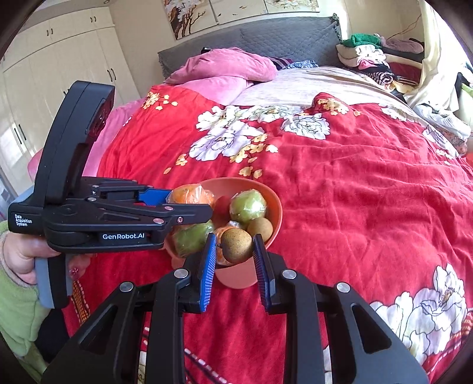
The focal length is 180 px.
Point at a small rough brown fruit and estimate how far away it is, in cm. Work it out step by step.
Pixel: (262, 226)
Endpoints: (249, 223), (272, 233)
Size in pixels = sqrt((272 - 249)^2 + (233 - 223)^2) = 25 px
True size: about 2.5 cm
Distance from the camera = focal length * true size / size in pixels = 180 * 2.5 / 25 = 18.0 cm
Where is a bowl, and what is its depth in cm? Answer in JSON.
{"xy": [239, 276], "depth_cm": 15.2}
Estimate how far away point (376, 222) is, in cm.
15.9
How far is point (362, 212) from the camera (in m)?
0.173
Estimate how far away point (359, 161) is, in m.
0.212
